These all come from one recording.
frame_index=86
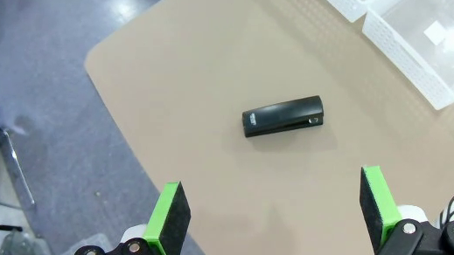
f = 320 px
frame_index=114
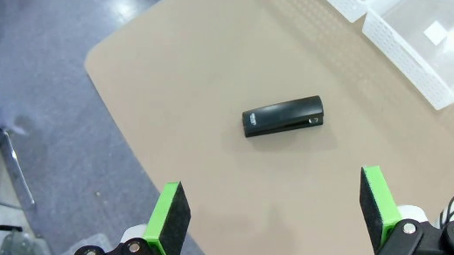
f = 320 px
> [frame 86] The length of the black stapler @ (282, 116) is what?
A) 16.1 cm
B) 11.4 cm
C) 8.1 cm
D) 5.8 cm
B
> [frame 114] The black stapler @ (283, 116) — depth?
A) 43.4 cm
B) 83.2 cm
A
